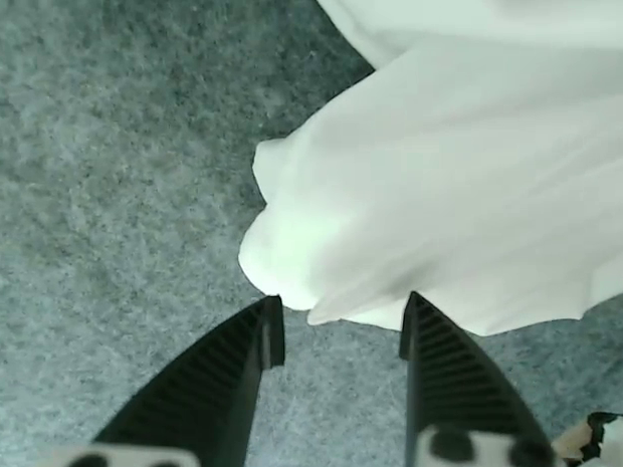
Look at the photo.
In the real scene, the spot at pixel <314, 266> and the spot at pixel <517, 409> are separated by 7.8 centimetres, point to point.
In the real scene, the spot at pixel <135, 181> and the spot at pixel <518, 309> are separated by 14.5 centimetres, point to point.
In the real scene, the spot at pixel <109, 434> and the spot at pixel <159, 95> are separated by 8.6 centimetres, point to point.
The spot at pixel <109, 434> has a depth from the camera of 8.0 centimetres.
